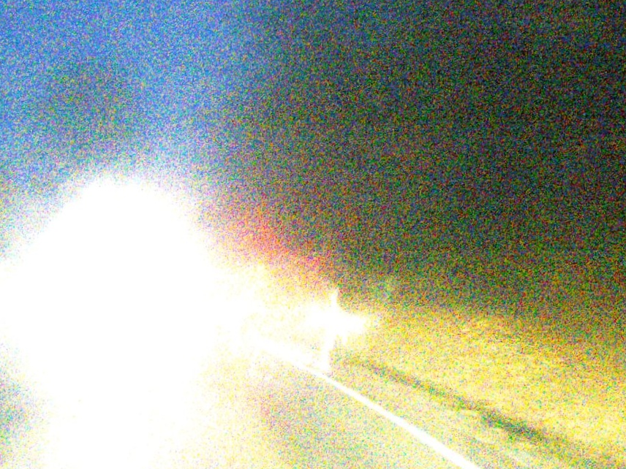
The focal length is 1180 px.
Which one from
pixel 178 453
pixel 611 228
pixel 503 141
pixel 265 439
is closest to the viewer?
pixel 178 453

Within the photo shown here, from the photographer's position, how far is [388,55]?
35767 millimetres

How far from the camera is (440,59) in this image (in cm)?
3063

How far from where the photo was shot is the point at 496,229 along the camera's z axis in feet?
90.4

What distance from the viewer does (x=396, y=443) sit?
39.7 feet

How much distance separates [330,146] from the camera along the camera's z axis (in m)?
47.3

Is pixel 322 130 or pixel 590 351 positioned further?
pixel 322 130

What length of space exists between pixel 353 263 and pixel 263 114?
21.6ft

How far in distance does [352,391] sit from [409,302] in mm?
12075

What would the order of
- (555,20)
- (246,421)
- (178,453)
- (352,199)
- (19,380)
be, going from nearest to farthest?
1. (178,453)
2. (246,421)
3. (19,380)
4. (555,20)
5. (352,199)

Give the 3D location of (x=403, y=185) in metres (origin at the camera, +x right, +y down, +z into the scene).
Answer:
(2.81, -1.43, 37.09)

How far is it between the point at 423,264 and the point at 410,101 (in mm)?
4661

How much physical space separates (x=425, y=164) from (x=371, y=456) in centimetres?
2528

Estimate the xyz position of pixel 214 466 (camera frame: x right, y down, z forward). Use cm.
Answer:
(-84, 188, 996)

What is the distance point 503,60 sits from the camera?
93.4 ft

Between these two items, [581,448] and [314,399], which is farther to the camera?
[314,399]

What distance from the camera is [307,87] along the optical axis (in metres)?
45.8

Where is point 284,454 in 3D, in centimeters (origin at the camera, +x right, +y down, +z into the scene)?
(-27, 193, 1077)

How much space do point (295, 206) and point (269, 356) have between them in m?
32.5

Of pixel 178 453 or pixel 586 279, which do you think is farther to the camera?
pixel 586 279

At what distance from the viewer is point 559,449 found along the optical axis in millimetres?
10497

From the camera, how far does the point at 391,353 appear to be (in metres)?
24.9

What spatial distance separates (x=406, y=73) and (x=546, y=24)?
11.0 m
